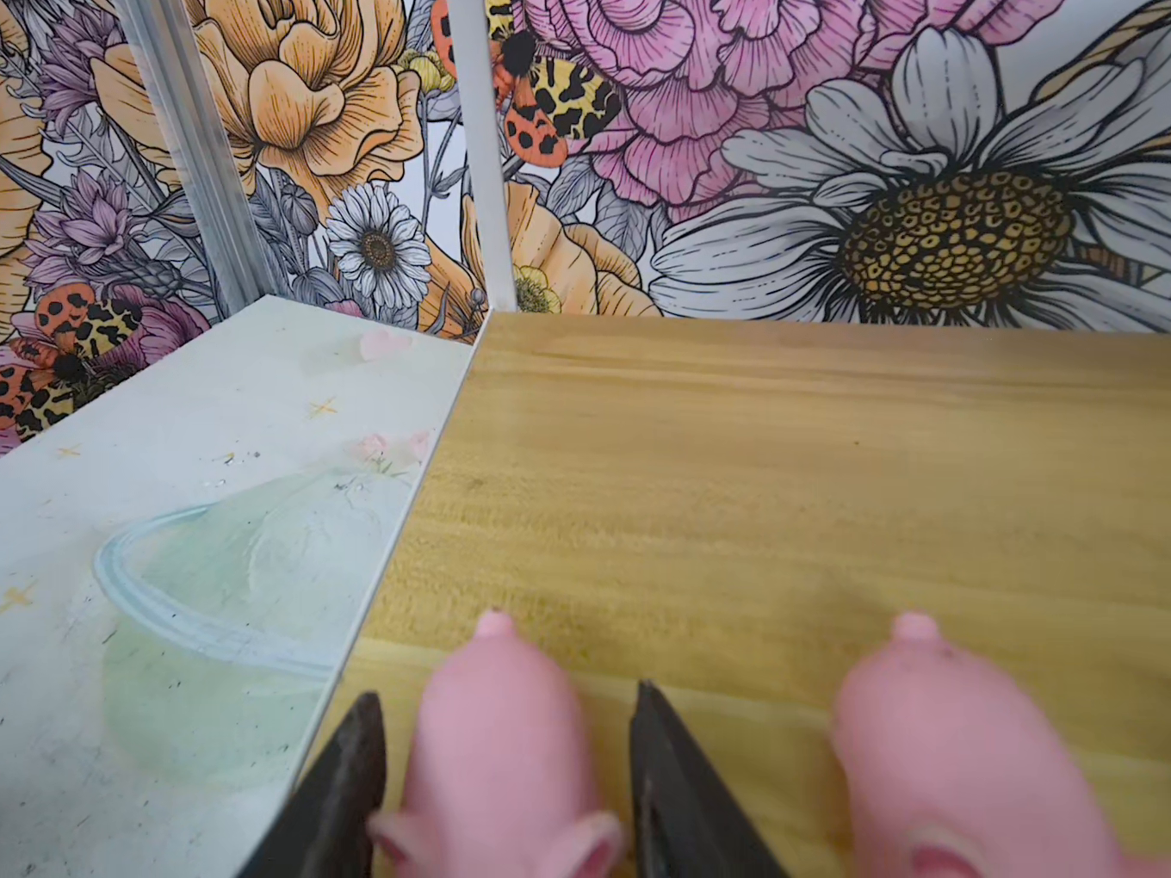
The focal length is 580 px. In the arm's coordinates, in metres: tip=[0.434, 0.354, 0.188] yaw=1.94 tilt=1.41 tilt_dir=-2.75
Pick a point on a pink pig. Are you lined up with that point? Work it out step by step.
Pink pig: at (502, 811)
Spot straight below the gripper: (501, 722)
Offset right in the image ≈ 0.001 m
Offset up in the image ≈ -0.014 m
Image right, in the arm's axes = (cos(yaw), sin(yaw)) = (cos(1.94), sin(1.94)) = (-0.361, 0.933)
Image up, in the arm's axes = (-sin(yaw), cos(yaw)) = (-0.933, -0.361)
Move = offset right * image right + offset up * image up = 0.001 * (-0.361, 0.933) + (-0.014) * (-0.933, -0.361) = (0.013, 0.006) m
Goal = tip + move = (0.434, 0.354) + (0.013, 0.006) = (0.447, 0.360) m
Length of the move = sqrt(0.013^2 + 0.006^2) = 0.014 m
Lined up (within 0.02 m)? 0.014 < 0.02, so yes
